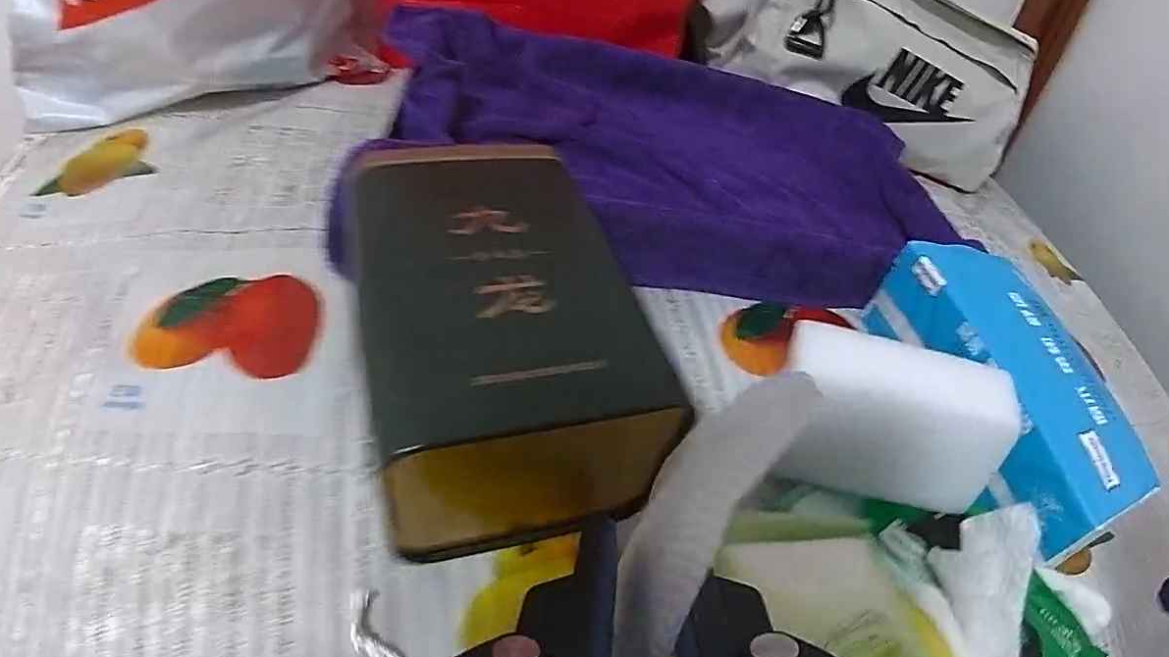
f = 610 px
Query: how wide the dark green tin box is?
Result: 7.4 cm
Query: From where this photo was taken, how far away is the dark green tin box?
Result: 14.5 cm
